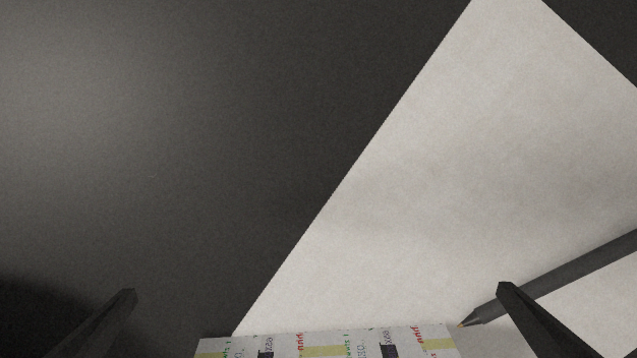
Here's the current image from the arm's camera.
Prompt: Taking the point at <182, 178> as the reference, how far behind it is the point at <483, 258> in depth?
Response: 2.2 cm.

Prompt: From where this photo was taken, how far away is the pen seen at <564, 275>?
Response: 15.3 cm.

Prompt: Give me the range from the camera to the point at <316, 263>.
Response: 15.3 cm.

Prompt: Compared with the point at <373, 47>, is the point at <292, 207> closer to the camera?
Response: No.

Prompt: Camera-to-point at <221, 112> range?
Response: 12.4 cm.

Prompt: In this photo, does the point at <22, 60> lie less than 7.7 cm from the point the shot was taken from?
Response: No.

